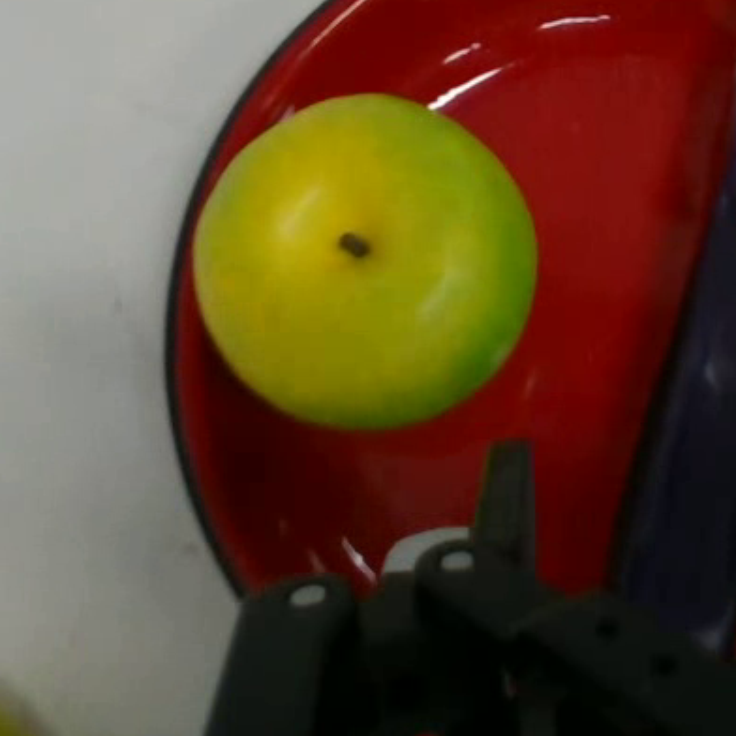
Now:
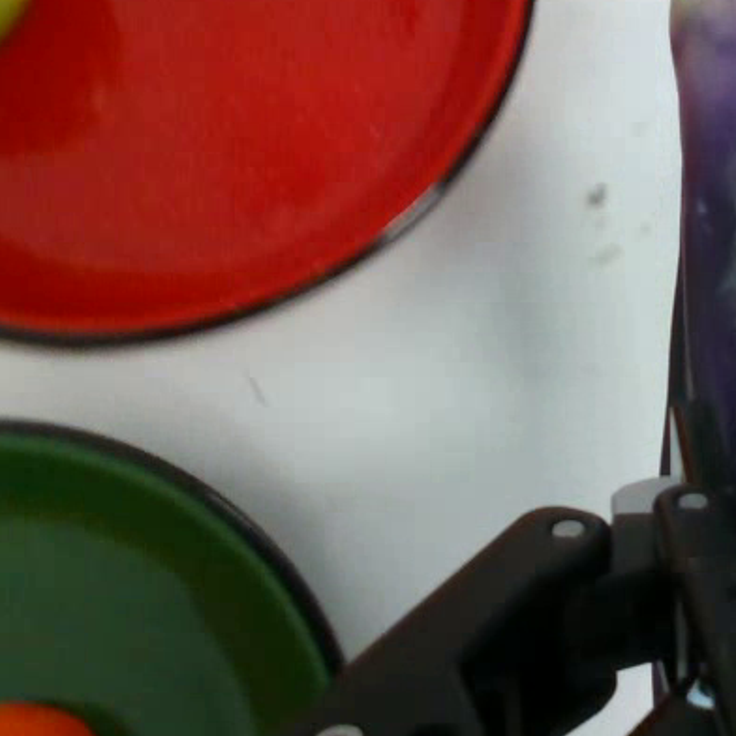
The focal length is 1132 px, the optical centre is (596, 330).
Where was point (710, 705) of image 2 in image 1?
on the gripper
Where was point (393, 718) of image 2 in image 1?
on the gripper
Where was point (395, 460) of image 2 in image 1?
out of view
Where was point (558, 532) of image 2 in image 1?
on the gripper
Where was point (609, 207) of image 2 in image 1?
out of view
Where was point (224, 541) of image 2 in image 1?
out of view
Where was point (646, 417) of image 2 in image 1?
out of view
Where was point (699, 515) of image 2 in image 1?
on the gripper
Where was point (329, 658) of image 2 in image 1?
out of view
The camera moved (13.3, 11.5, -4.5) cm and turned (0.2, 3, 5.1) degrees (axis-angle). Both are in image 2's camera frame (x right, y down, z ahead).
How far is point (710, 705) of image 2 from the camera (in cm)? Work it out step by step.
In image 1: it moves with the camera, so can't triangulate
Depth by eye ≈ 10.9 cm
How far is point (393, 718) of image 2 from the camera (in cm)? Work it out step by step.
In image 1: it moves with the camera, so can't triangulate
Depth by eye ≈ 10.7 cm
